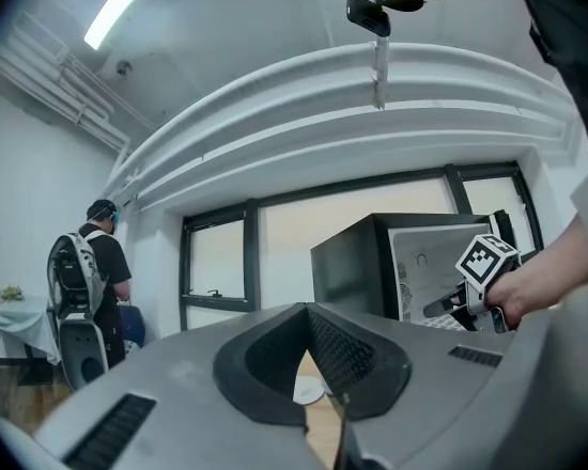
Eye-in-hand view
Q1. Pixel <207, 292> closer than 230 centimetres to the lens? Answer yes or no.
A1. Yes

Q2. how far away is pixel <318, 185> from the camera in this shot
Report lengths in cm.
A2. 121

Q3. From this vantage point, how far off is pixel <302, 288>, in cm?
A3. 116

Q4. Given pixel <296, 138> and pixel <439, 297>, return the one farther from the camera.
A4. pixel <296, 138>

